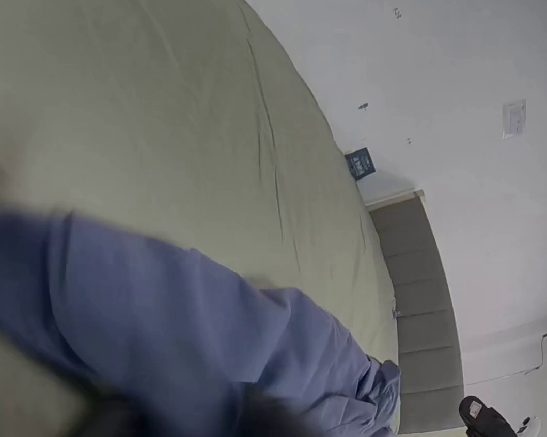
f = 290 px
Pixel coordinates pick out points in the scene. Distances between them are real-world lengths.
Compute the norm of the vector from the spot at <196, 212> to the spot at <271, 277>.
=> 111 millimetres.
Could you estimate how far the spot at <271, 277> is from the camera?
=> 276 millimetres.
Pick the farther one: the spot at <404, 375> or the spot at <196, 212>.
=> The spot at <404, 375>.
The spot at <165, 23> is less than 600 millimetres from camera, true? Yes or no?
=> Yes.
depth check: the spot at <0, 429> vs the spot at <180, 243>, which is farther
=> The spot at <180, 243>.
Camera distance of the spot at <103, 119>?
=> 146 millimetres.
